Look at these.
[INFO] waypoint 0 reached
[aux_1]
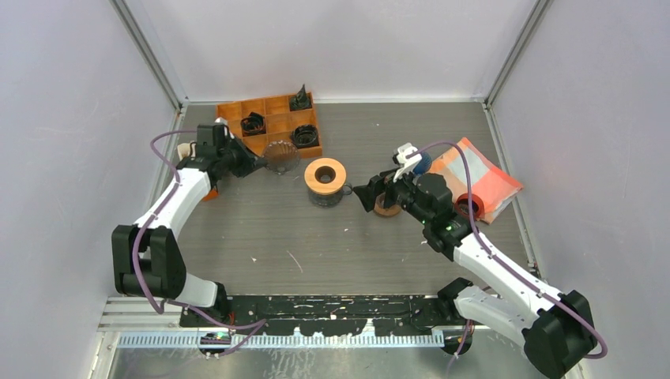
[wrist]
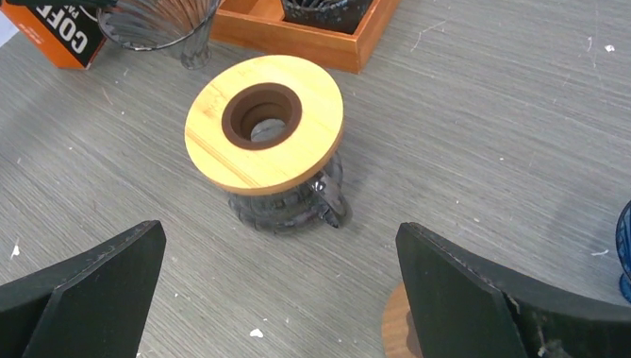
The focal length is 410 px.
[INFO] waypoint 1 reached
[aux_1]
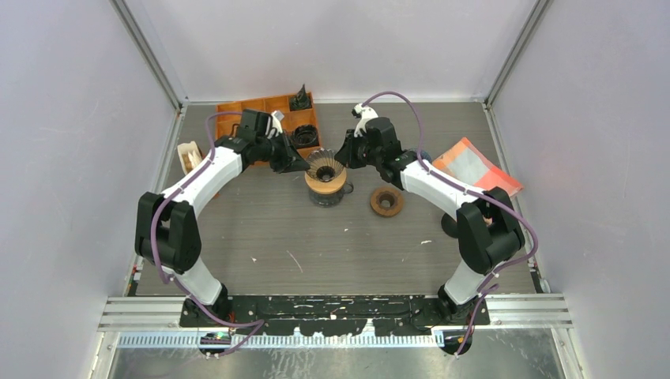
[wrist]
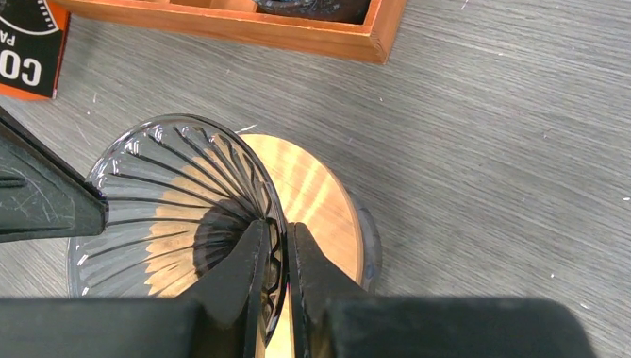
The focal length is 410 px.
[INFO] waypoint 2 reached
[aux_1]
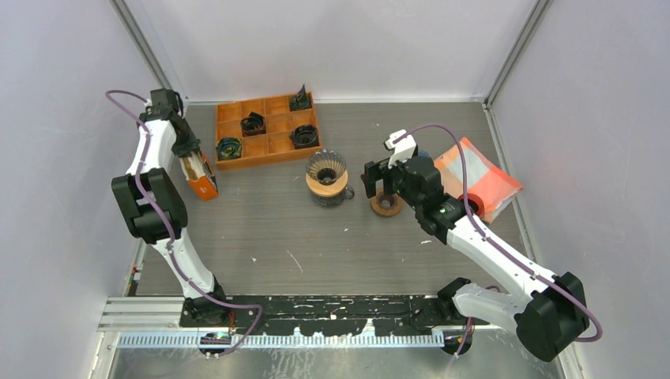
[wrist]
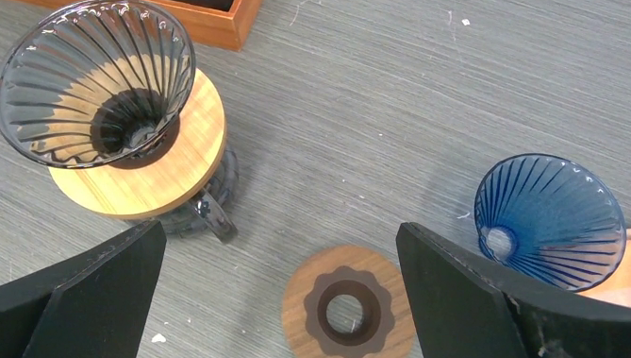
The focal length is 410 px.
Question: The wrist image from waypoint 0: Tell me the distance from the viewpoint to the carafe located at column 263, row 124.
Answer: ~316 millimetres

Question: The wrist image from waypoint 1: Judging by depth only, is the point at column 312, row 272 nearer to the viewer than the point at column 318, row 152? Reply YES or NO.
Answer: YES

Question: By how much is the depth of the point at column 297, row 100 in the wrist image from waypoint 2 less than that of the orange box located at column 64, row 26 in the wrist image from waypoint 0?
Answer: 83 millimetres

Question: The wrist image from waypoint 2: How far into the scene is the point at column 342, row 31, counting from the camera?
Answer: ~428 millimetres

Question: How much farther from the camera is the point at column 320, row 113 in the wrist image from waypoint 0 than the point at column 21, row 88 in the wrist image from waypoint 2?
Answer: 78 millimetres

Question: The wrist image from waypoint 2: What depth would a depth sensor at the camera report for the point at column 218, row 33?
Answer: ~394 millimetres

